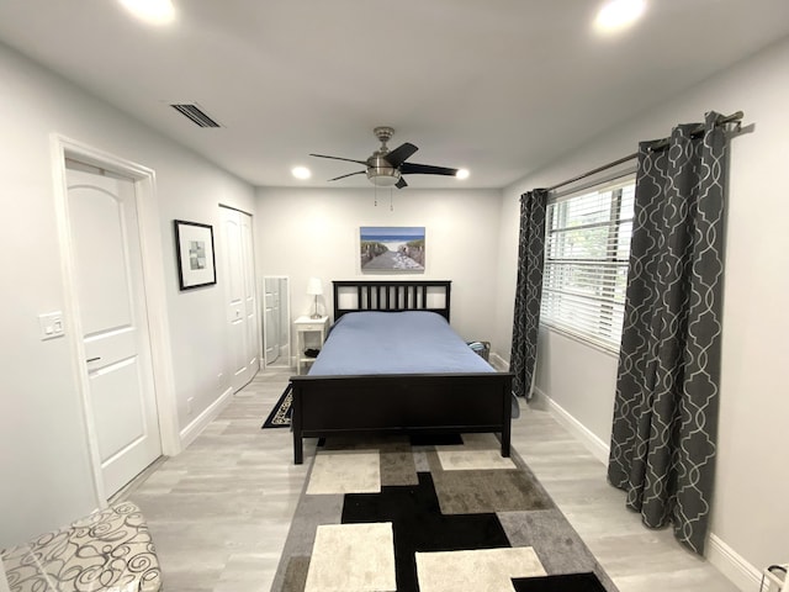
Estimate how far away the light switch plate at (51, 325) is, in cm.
161.4
